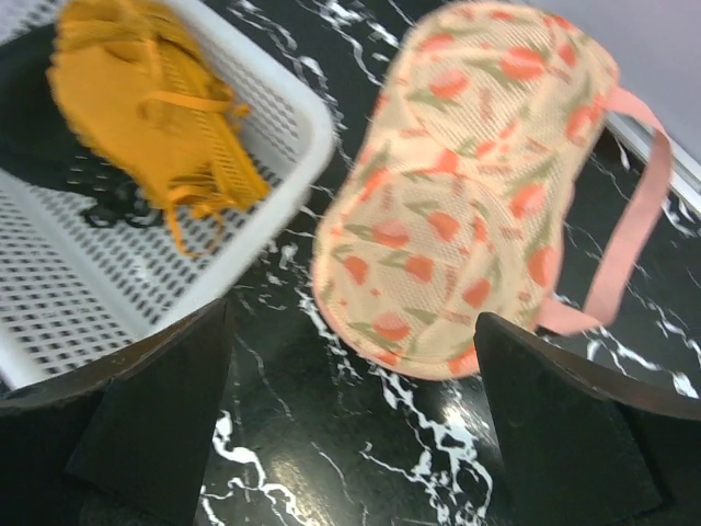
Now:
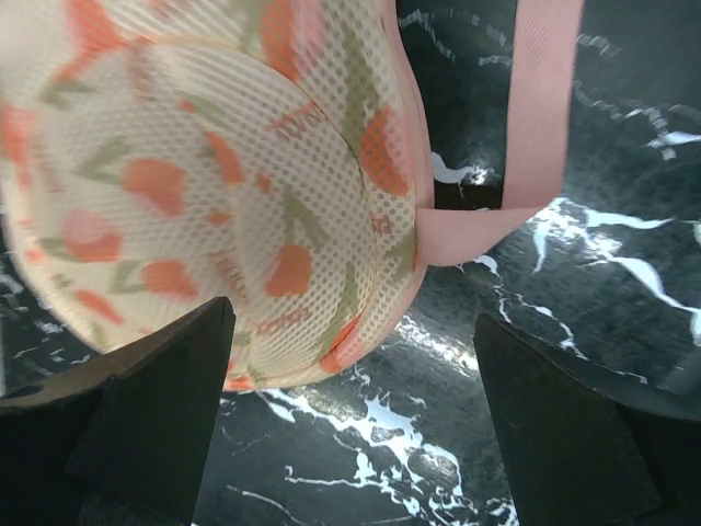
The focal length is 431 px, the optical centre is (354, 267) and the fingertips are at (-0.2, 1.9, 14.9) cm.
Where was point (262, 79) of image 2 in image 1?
[505, 211]
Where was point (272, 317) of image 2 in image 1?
[455, 310]
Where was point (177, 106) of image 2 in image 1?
[469, 203]
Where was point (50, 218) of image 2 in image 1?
[370, 217]
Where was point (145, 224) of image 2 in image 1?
[426, 237]
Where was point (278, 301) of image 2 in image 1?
[464, 304]
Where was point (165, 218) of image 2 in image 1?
[439, 240]
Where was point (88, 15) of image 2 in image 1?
[448, 158]
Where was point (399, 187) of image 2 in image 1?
[541, 282]
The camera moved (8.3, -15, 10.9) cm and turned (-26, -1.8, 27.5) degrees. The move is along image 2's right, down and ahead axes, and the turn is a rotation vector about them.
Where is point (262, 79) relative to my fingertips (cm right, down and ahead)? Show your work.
Match in image 1: (505, 211)
Lens distortion: small
With the camera's turn undone = (505, 211) rotated by (26, 1.8, -27.5) degrees = (449, -102)
Disparity in x = 449 − 262 = 187 px
Pixels from centre = 449 − 354 = 95 px
Depth = (focal length × move right − pixels from centre × move ahead) ÷ disparity = (431 × 8.3 − 95 × 10.9) ÷ 187 = (3577.3 − 1035.5) ÷ 187 = 2541.8 ÷ 187 = 13.6 cm
Right of the camera = (x − centre x) × depth ÷ focal length = (262 − 354) × 13.6 ÷ 431 = -2.9 cm
Down from the camera = (y − centre y) × depth ÷ focal length = (79 − 267) × 13.6 ÷ 431 = -5.9 cm
From the fingertips = (right, down, depth) − fingertips = (-2.9, -5.9, 13.6) − (-0.2, 1.9, 14.9) = (-2.7, -7.8, -1.3) cm
Is that point where the fingertips would close? no
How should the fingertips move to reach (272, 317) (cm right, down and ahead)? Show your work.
Match in image 1: (455, 310)
Lens distortion: small
With the camera's turn undone = (455, 310) rotated by (26, 1.8, -27.5) degrees = (438, 53)
Disparity in y = 53 − 317 = -264 px
Pixels from centre = 53 − 267 = -214 px
Depth = (focal length × move down − pixels from centre × move ahead) ÷ disparity = (431 × (-15) − (-214) × 10.9) ÷ (-264) = (-6465 − (-2332.6)) ÷ (-264) = -4132.4 ÷ (-264) = 15.7 cm
Right of the camera = (x − centre x) × depth ÷ focal length = (272 − 354) × 15.7 ÷ 431 = -3.0 cm
Down from the camera = (y − centre y) × depth ÷ focal length = (317 − 267) × 15.7 ÷ 431 = 1.8 cm
From the fingertips = (right, down, depth) − fingertips = (-3.0, 1.8, 15.7) − (-0.2, 1.9, 14.9) = (-2.8, -0.1, 0.8) cm
Is that point where the fingertips would close? maybe
